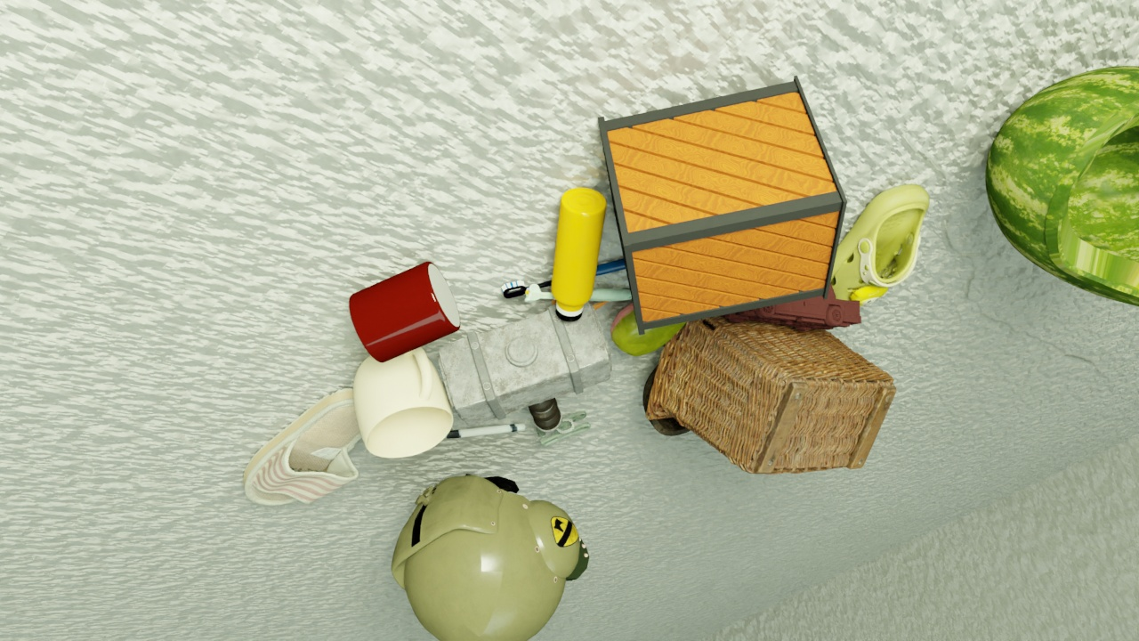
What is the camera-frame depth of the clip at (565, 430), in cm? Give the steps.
Edge pixels: (537, 434), (587, 415)
True span parallel to the image plane ~ 7.6 cm
Apparent span = sqrt((587 - 537)**2 + (434 - 415)**2) = 53 px
Focal length ~ 820 px
Distance from the camera = focal length * true span / apparent span = 820 * 7.6 / 53 = 117.6 cm
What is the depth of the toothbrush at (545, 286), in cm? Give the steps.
Edge pixels: (503, 295), (624, 270)
True span parallel to the image plane ~ 13.3 cm
Apparent span = sqrt((624 - 503)**2 + (295 - 270)**2) = 124 px
Distance from the camera = focal length * true span / apparent span = 820 * 13.3 / 124 = 88.0 cm
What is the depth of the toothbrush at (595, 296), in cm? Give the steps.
Edge pixels: (525, 293), (630, 293)
True span parallel to the image plane ~ 11.5 cm
Apparent span = 630 - 525 = 105 px
Distance from the camera = focal length * true span / apparent span = 820 * 11.5 / 105 = 89.8 cm
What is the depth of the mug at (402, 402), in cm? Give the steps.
Edge pixels: (407, 352), (406, 457)
True span parallel to the image plane ~ 11.3 cm
Apparent span = sqrt((407 - 406)**2 + (457 - 352)**2) = 105 px
Distance from the camera = focal length * true span / apparent span = 820 * 11.3 / 105 = 88.2 cm
